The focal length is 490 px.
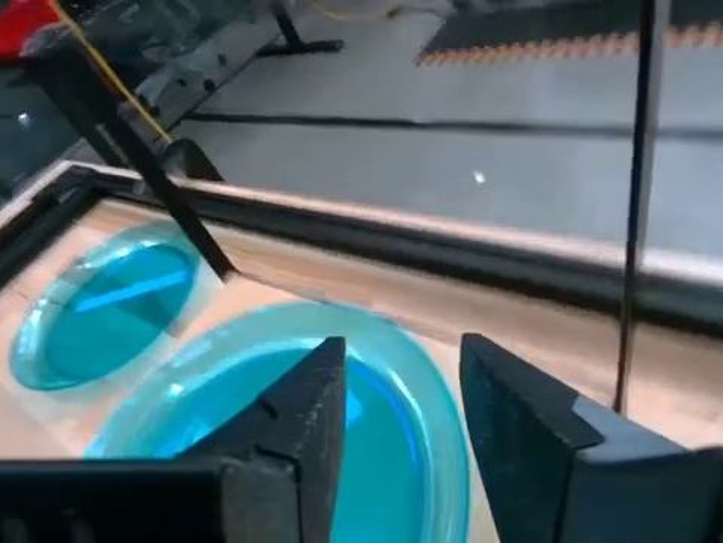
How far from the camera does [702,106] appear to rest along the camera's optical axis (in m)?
1.58

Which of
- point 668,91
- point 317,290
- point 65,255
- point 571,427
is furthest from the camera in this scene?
point 668,91

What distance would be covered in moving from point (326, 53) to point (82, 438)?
3.04 meters

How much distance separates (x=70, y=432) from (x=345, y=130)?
2.13 meters

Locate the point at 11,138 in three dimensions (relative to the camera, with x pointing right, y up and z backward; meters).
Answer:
(-2.006, 0.763, -2.784)

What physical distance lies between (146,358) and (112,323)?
6.0cm

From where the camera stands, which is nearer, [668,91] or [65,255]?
[65,255]

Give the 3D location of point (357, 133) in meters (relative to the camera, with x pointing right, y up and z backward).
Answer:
(-0.017, 0.623, -2.229)

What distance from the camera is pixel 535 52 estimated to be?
2.19 meters

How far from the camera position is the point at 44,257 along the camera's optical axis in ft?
1.53

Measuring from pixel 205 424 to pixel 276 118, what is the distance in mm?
2550

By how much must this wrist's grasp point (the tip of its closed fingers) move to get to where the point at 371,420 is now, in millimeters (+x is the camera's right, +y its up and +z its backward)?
(-6, -49, -115)

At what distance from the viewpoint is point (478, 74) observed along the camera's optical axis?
2.22 meters

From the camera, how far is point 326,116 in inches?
95.44

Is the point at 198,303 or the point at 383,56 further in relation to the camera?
the point at 383,56

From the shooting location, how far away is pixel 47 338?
0.37m

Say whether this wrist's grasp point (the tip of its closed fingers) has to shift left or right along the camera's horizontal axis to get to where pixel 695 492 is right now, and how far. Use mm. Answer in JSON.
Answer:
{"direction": "right", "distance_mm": 18}

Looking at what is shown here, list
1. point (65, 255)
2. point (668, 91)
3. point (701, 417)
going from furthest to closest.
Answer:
point (668, 91)
point (65, 255)
point (701, 417)

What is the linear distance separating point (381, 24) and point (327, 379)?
3313 millimetres

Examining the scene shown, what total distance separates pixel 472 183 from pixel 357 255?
151.7cm

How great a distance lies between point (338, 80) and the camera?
2677mm

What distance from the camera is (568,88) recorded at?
6.322ft

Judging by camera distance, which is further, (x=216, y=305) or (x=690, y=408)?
(x=216, y=305)

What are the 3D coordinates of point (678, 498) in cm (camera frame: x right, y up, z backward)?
(2.8, -2.0, -4.3)

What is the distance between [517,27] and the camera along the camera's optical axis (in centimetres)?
239.9

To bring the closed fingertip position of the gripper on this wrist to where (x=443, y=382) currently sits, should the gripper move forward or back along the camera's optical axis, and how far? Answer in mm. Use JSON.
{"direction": "forward", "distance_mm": 123}

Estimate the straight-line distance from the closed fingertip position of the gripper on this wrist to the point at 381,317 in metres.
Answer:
0.17
